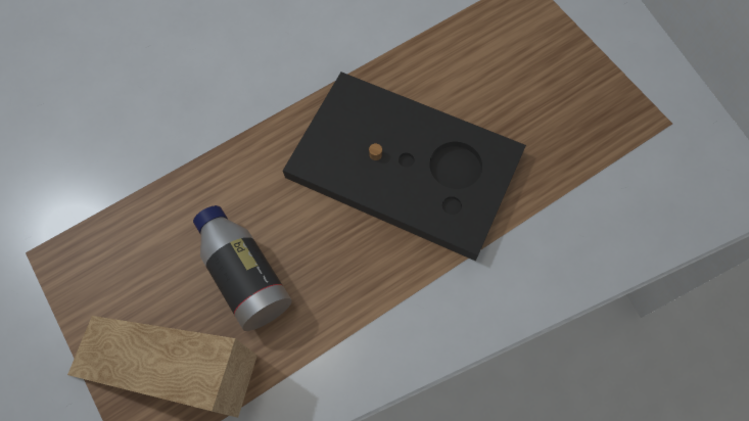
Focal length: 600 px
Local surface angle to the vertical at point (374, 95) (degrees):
90°
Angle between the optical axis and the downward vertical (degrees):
22°
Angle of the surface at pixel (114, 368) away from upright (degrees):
62°
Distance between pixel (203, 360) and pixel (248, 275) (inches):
3.4 in
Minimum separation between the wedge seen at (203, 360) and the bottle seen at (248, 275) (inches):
0.6 in
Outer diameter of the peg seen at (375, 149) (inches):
0.5 in
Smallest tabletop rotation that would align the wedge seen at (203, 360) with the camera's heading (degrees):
73°
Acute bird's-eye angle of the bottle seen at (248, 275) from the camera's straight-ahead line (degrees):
30°
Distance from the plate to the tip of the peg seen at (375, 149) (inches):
0.5 in
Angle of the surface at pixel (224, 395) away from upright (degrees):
0°
